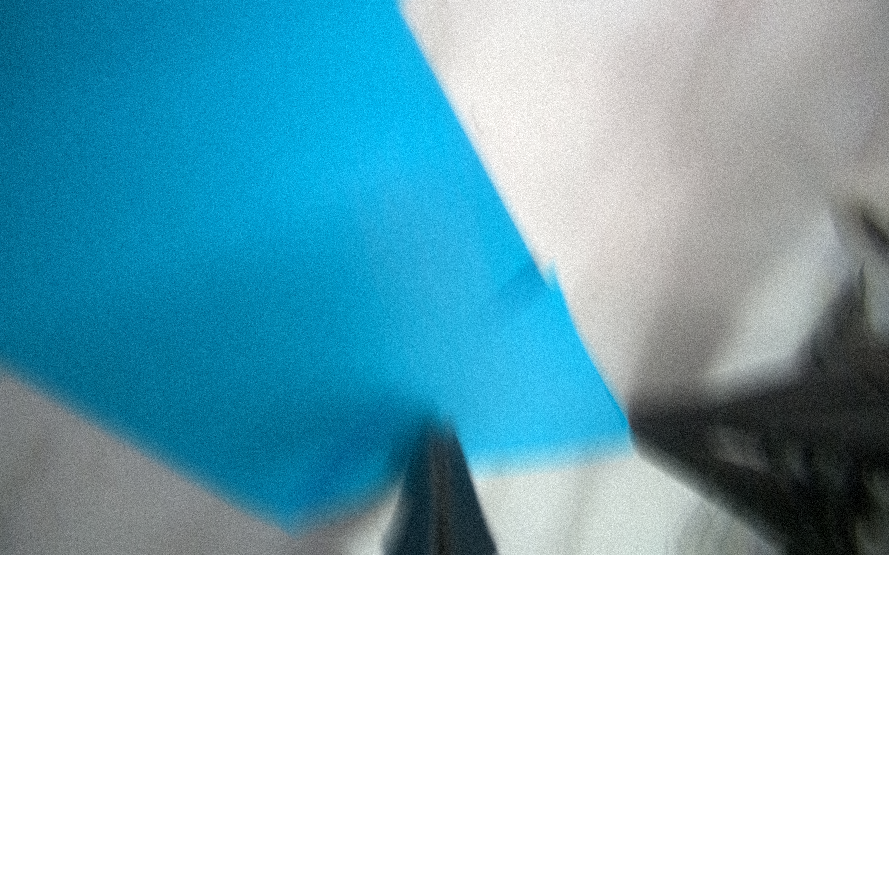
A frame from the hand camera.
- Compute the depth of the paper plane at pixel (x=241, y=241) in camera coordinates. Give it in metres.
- 0.066 m
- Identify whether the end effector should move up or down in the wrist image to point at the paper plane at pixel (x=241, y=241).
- Up
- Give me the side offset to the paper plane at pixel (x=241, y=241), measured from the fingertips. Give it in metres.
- 0.042 m left
